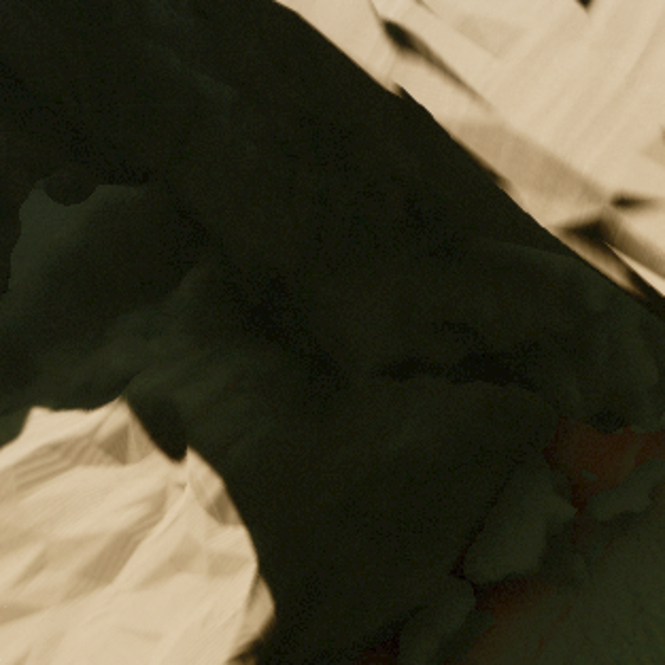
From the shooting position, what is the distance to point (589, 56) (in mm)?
7797

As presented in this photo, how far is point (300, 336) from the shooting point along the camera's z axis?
14.3 meters

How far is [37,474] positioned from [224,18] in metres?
8.85

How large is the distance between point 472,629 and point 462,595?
908mm

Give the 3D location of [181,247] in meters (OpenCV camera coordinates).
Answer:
(-3.33, -1.92, 15.95)

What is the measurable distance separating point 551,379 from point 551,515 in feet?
27.8

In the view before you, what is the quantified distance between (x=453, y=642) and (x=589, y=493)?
7.13 meters

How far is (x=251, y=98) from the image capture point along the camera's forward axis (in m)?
13.0

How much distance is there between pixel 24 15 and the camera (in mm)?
15103

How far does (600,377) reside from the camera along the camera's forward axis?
12452 millimetres

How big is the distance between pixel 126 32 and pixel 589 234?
11.5 meters

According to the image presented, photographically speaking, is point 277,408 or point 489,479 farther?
point 489,479

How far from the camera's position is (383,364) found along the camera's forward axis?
12765 mm

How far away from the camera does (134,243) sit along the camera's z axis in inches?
620

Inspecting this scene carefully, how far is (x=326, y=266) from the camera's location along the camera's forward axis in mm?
14073

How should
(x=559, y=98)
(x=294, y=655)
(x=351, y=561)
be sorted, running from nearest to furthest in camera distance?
1. (x=559, y=98)
2. (x=294, y=655)
3. (x=351, y=561)

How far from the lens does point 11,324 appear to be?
48.1 ft

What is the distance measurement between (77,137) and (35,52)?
7.87ft

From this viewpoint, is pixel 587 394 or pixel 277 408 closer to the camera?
pixel 587 394

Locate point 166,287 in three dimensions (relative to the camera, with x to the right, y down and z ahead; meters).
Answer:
(-3.59, -0.97, 15.60)

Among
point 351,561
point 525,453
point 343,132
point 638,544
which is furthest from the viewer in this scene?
point 638,544

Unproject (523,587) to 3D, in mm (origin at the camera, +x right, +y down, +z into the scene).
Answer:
(5336, 7042, 18152)

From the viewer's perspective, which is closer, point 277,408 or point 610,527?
point 277,408
